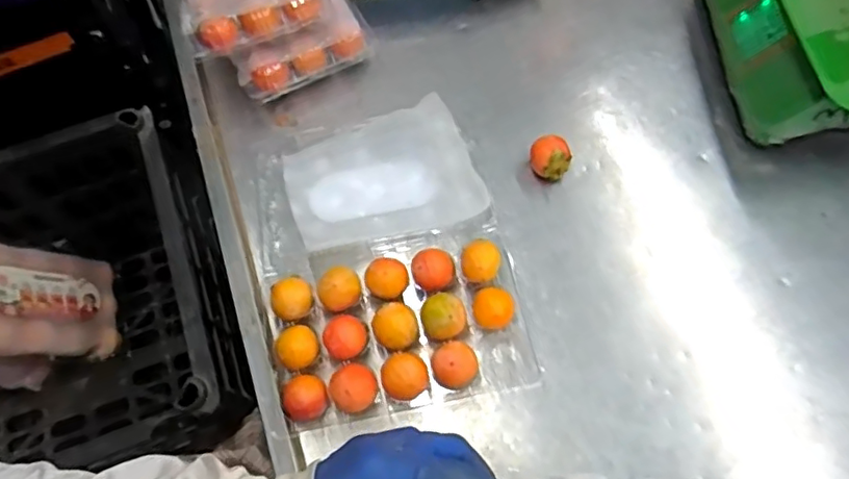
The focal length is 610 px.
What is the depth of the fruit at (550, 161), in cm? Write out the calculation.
Edge pixels: (551, 134), (551, 182)
True size ≈ 4.8 cm
Apparent size = 182 − 134 = 48 px
Depth = focal length × true size ÷ apparent size = 610 × 4.8 ÷ 48 = 61.0 cm
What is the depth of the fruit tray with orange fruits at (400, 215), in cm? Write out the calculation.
Edge pixels: (359, 125), (419, 408)
True size ≈ 27.3 cm
Apparent size = √((419 − 359)² + (408 − 125)²) = 289 px
Depth = focal length × true size ÷ apparent size = 610 × 27.3 ÷ 289 = 57.6 cm
